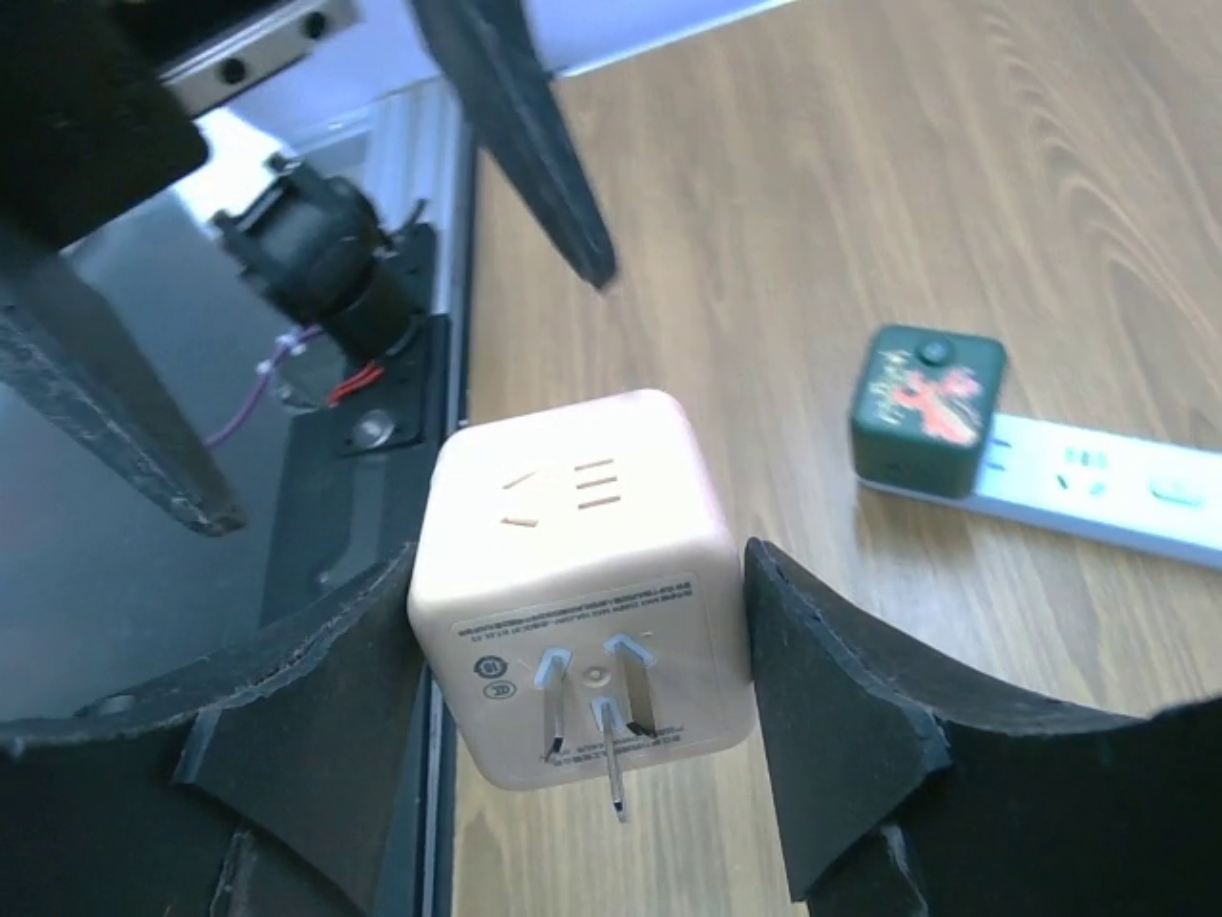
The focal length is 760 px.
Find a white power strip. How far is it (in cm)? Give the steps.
Location: (1127, 491)
Opposite edges: (1041, 526), (1064, 424)
Size in the image = sqrt((1064 - 1041)**2 + (526 - 424)**2) = 105 px
Actual size ~ 4.9 cm
Distance from the camera = focal length * actual size / size in the image = 760 * 4.9 / 105 = 35.5 cm
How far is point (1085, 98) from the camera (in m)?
0.45
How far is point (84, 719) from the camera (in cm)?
7.0
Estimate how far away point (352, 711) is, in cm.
10.3
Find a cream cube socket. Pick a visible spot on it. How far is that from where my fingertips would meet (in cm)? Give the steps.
Where the fingertips would meet: at (588, 561), depth ~ 14.9 cm
Cream cube socket: at (575, 600), depth ~ 12.4 cm
Ahead = object depth - fingertip depth = 12.4 - 14.9 = -2.5 cm
Right of the fingertips ~ -0.1 cm
Down from the fingertips ~ 0.3 cm
Total distance = sqrt(ahead**2 + right**2 + down**2) = sqrt((-2.5)**2 + (-0.1)**2 + 0.3**2) = 2.5 cm
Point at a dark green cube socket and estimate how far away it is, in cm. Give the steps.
Location: (930, 383)
Opposite edges: (907, 487), (940, 330)
Size in the image = sqrt((940 - 907)**2 + (487 - 330)**2) = 160 px
Actual size ~ 7.2 cm
Distance from the camera = focal length * actual size / size in the image = 760 * 7.2 / 160 = 34.2 cm
